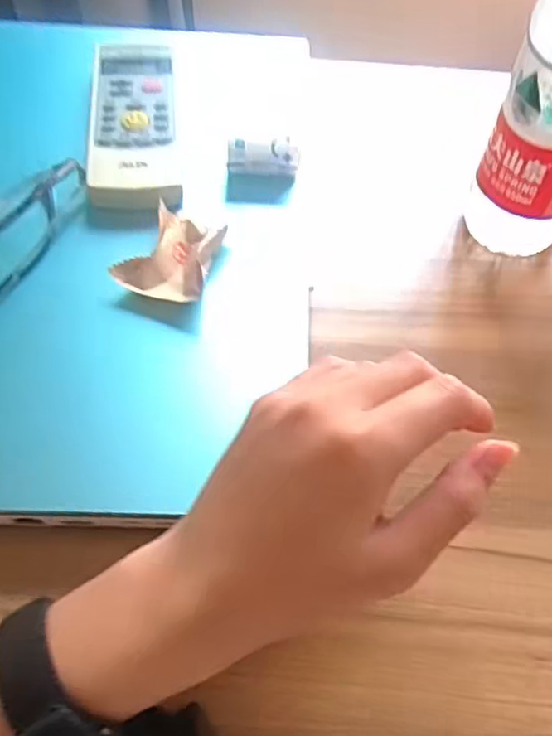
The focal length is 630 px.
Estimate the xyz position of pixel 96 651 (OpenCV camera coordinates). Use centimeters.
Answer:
(-6.2, 9.8, 21.7)

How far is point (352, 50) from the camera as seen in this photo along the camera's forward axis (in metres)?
1.47

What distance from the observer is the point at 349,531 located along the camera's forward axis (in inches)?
8.19

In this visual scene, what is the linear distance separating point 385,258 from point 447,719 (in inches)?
10.17

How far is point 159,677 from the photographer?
218mm

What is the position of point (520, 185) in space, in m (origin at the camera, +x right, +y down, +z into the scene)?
(0.138, -0.102, 0.352)

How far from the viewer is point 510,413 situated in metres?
0.34

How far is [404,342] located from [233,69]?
0.730 feet

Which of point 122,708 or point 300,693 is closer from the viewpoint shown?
point 122,708

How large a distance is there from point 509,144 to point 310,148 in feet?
0.42

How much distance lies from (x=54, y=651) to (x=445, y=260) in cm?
30.6

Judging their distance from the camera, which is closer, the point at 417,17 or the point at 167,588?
the point at 167,588

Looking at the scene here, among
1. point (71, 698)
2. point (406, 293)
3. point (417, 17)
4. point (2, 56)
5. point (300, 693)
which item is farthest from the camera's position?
point (417, 17)

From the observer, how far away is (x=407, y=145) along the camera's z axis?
42.9 centimetres

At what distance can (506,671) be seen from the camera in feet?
0.89

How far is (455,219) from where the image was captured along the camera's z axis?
412 millimetres

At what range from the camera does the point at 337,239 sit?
15.64 inches

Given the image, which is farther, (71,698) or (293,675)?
(293,675)

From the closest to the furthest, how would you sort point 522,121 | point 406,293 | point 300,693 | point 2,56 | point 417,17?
point 300,693, point 522,121, point 406,293, point 2,56, point 417,17

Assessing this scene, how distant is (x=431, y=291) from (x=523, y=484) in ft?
0.43

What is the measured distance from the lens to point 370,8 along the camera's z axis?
1.43 meters

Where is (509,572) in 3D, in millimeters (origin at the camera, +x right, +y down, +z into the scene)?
(113, 99, 295)

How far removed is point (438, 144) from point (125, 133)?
204 mm
